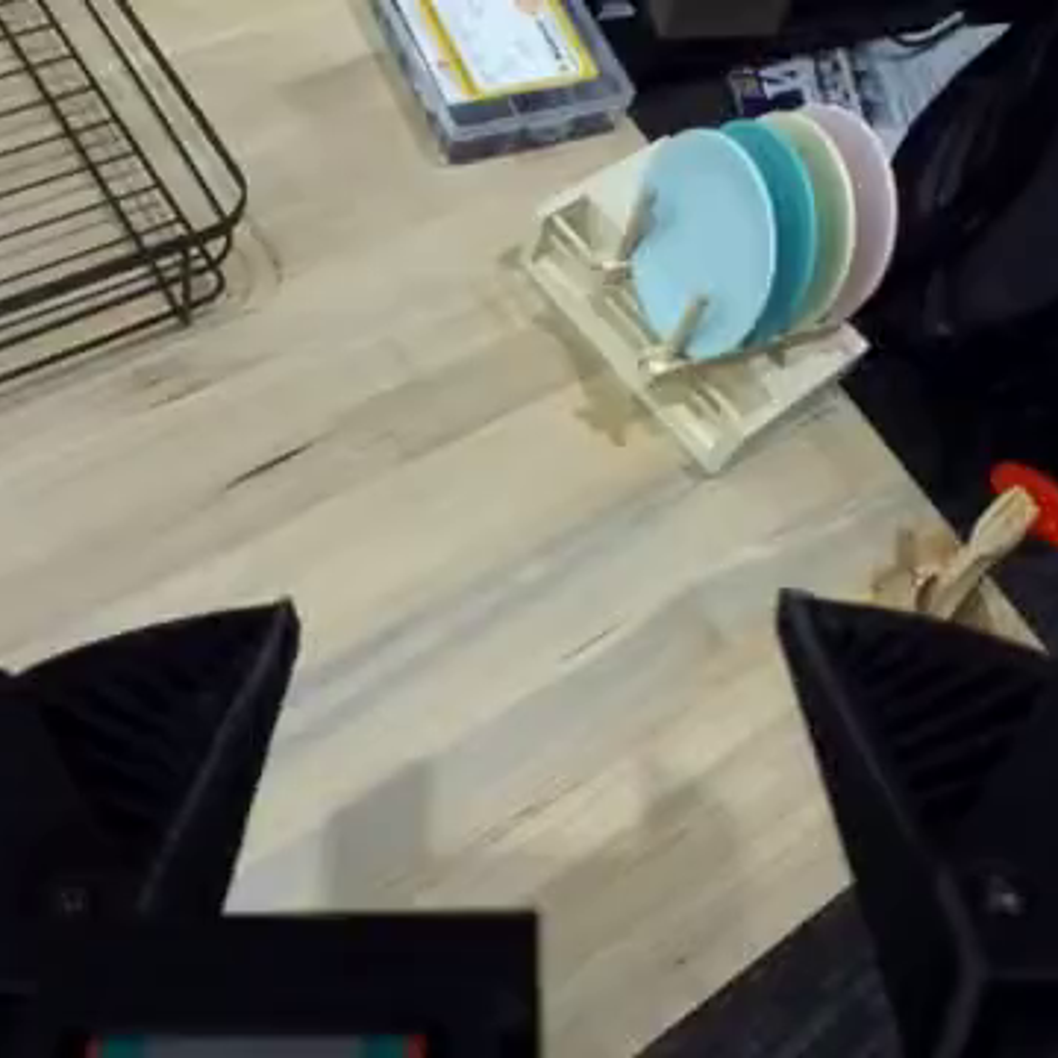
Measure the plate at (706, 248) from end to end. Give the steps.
Actual size ~ 11.2 cm
Opposite edges: (703, 130), (703, 357)
Size in pixels = 357 - 130 = 227 px
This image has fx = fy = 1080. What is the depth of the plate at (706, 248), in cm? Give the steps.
Depth = focal length * actual size / size in pixels = 1080 * 11.2 / 227 = 53.3 cm
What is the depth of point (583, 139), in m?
0.73
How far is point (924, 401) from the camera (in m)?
1.73
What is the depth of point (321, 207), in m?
0.66
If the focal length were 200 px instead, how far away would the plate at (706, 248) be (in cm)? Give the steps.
Depth = focal length * actual size / size in pixels = 200 * 11.2 / 227 = 9.9 cm
